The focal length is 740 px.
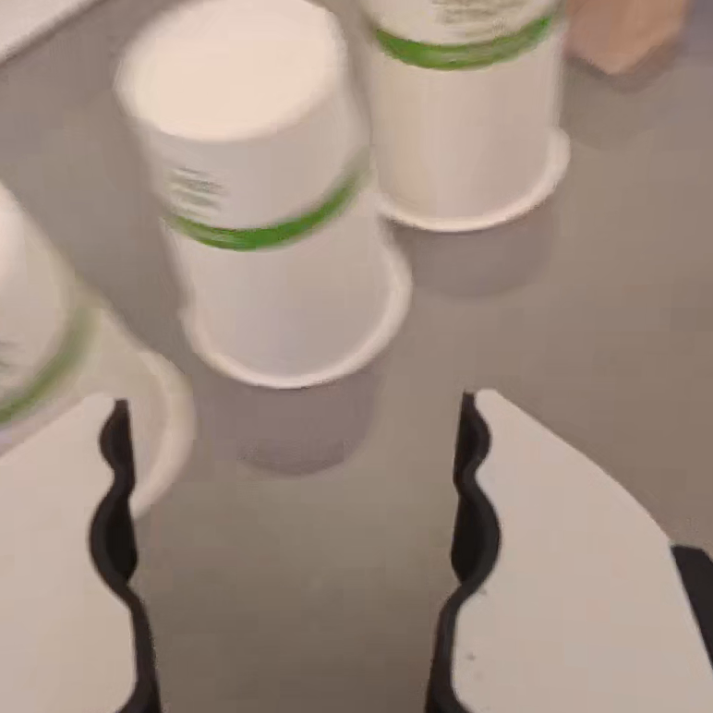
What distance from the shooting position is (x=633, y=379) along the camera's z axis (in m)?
0.280

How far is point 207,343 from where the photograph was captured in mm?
300

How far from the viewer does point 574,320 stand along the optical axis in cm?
29.6

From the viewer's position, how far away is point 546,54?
0.284m

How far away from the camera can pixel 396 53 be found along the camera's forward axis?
27.7cm

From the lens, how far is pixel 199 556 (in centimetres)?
25.5

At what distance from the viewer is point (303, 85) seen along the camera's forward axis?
8.46 inches
